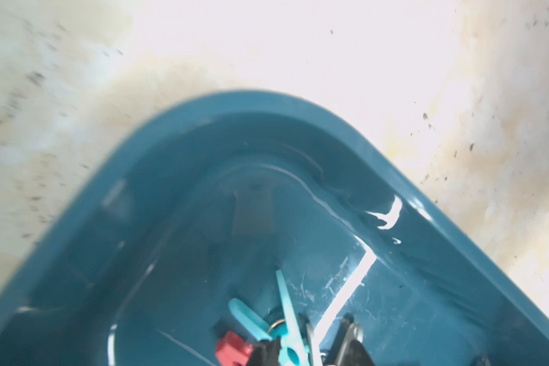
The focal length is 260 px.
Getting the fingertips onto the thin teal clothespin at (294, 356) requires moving 0 in left, 2 in down and 1 in forward.
